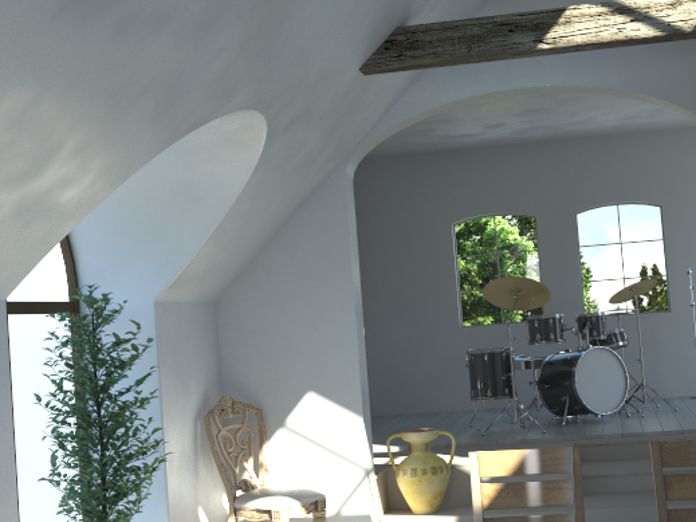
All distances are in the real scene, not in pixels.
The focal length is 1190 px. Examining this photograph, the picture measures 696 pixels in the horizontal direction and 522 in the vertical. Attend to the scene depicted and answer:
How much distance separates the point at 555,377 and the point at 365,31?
5.15m

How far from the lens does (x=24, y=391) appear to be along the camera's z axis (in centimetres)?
684

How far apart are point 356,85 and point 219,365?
2.40m

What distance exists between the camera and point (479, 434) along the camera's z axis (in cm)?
1059

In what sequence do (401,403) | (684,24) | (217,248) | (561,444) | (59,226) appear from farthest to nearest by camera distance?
(401,403) > (561,444) > (217,248) > (684,24) > (59,226)

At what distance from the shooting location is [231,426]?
824 centimetres

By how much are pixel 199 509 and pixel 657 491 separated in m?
3.93

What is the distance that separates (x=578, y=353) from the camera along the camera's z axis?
10.9 metres

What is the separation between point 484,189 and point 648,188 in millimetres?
1814

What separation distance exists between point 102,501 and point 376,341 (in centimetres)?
714

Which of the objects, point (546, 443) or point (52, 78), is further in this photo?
point (546, 443)

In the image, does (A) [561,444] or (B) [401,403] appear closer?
(A) [561,444]

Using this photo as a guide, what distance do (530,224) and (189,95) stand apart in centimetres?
835

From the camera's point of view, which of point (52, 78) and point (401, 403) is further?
point (401, 403)

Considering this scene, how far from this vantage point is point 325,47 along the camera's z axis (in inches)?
253

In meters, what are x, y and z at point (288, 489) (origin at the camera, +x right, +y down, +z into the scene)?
(-0.39, 1.52, 7.96)

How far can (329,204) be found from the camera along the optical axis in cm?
846

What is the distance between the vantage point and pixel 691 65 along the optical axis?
7959mm

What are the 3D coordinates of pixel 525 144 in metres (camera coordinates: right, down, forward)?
(2.00, -1.32, 13.32)

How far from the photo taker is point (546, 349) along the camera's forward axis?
13185mm

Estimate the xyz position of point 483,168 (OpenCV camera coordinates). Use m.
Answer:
(1.54, -1.05, 13.41)

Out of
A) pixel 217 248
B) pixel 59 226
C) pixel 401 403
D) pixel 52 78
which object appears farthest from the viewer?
pixel 401 403

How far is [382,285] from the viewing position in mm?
13608
